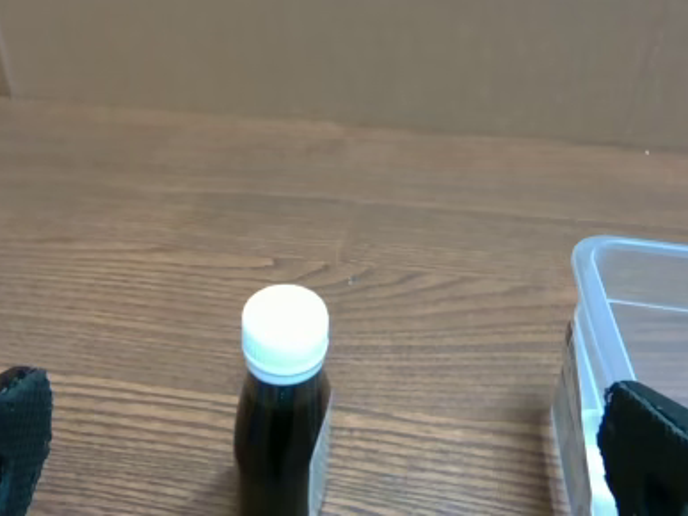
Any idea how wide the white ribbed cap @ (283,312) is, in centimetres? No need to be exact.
Around 3 centimetres, I'd say.
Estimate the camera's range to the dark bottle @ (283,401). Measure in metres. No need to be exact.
Roughly 0.19 metres.
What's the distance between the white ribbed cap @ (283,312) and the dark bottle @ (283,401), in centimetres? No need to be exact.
About 3 centimetres, straight-line.
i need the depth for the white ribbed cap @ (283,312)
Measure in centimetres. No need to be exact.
20 centimetres, roughly.
